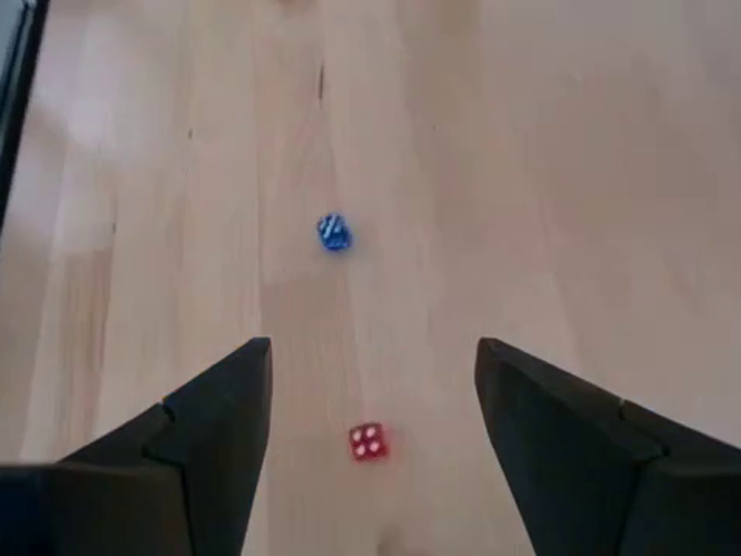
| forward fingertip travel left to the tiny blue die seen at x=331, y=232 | 150 mm |
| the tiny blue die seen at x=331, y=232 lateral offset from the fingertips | 12 mm left |
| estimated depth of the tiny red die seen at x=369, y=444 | 217 mm |
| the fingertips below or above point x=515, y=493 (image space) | above |
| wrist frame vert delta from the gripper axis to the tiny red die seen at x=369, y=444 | 88 mm down |
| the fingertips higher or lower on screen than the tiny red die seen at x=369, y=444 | higher |
